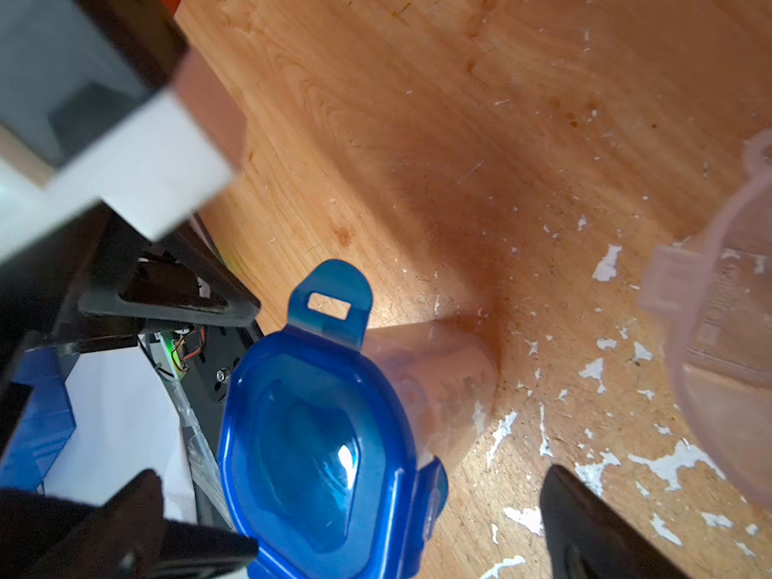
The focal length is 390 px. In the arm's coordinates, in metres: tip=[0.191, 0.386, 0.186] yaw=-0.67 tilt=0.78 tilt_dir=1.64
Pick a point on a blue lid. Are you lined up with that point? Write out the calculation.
Blue lid: at (328, 494)
Spot straight below the gripper: (401, 456)
Error right in the image ≈ -0.026 m
Error up in the image ≈ -0.017 m
Image right, in the arm's axes = (cos(yaw), sin(yaw)) = (cos(-0.67), sin(-0.67)) = (0.784, -0.621)
Image up, in the arm's axes = (-sin(yaw), cos(yaw)) = (0.621, 0.784)
Move = error right × image right + error up × image up = -0.026 × (0.784, -0.621) + (-0.017) × (0.621, 0.784) = (-0.031, 0.003) m
Goal = tip + move = (0.191, 0.386) + (-0.031, 0.003) = (0.160, 0.389) m
Length of the move = √((-0.031)² + 0.003²) = 0.031 m
Lined up (within 0.02 m)? 0.031 ≥ 0.02, so no
